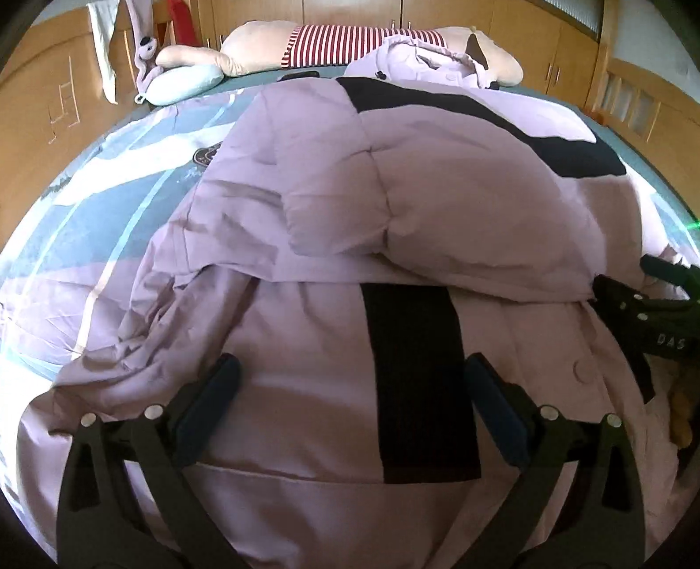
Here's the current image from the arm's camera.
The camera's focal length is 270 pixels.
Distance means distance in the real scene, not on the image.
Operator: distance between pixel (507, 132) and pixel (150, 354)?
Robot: The straight-line distance between pixel (507, 132) and pixel (150, 354) is 204 mm.
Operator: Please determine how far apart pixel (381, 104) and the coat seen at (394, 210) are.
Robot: The vector from pixel (381, 104) to the coat seen at (394, 210) has a length of 57 mm.
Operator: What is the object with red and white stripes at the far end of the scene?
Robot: A striped pillow or cushion
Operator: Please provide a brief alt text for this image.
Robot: A robot's grippers are positioned over a pale mauve garment with black stripes.
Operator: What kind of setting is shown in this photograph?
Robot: The photograph shows a bed with wooden furniture around it.
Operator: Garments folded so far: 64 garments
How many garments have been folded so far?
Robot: So far, 64 garments have been folded.
